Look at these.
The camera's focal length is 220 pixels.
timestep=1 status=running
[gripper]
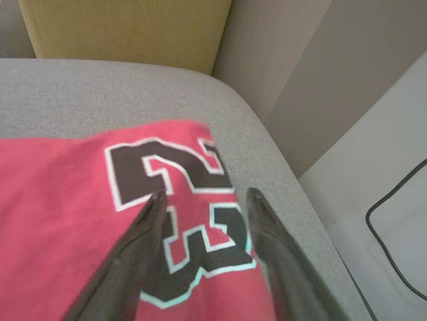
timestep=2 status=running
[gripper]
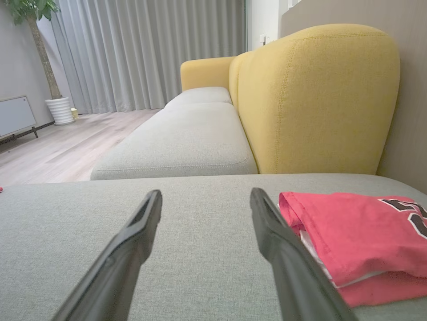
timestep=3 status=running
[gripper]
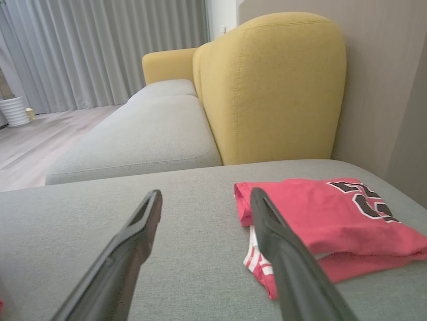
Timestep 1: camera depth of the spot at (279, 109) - 34.8 centimeters.
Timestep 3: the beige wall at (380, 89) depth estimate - 50.4 centimeters.
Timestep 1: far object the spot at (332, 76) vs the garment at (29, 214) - The spot at (332, 76).
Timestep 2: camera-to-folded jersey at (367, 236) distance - 25.3 centimeters.
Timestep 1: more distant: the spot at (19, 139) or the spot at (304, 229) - The spot at (304, 229).
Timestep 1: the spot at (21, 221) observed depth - 11.8 centimeters.
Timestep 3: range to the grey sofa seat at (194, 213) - 34.0 centimeters.
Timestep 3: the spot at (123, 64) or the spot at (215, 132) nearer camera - The spot at (215, 132).
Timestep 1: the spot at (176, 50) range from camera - 36.6 centimeters.
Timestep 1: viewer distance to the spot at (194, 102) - 26.7 centimeters.
